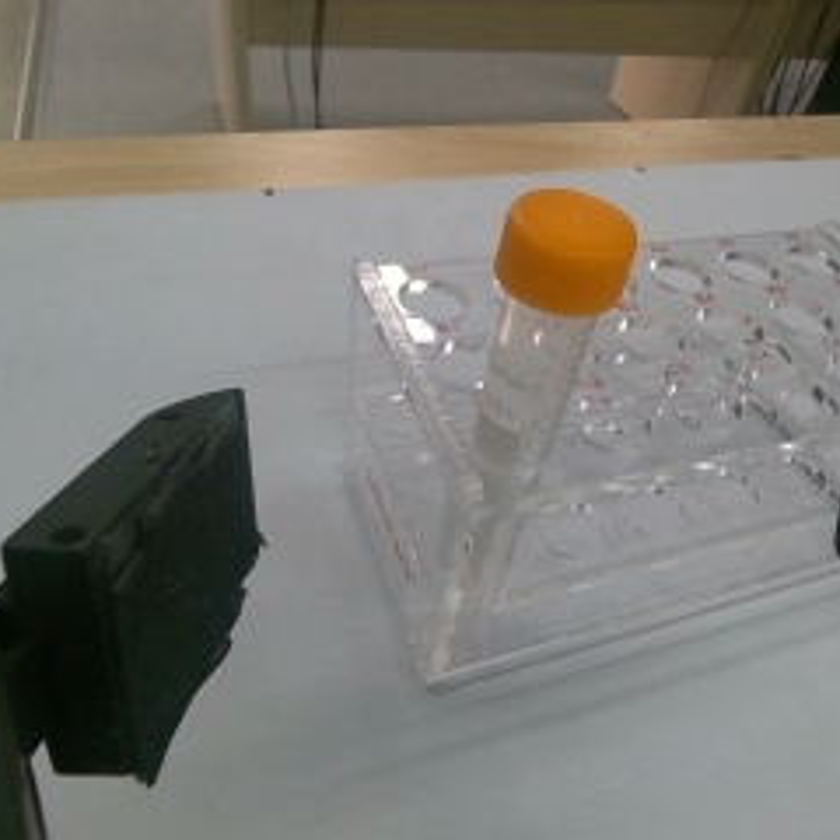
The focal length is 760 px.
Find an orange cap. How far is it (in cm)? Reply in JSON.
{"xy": [568, 236], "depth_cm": 11.3}
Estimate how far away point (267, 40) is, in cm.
138.4
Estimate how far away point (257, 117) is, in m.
1.582
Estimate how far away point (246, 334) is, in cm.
27.4
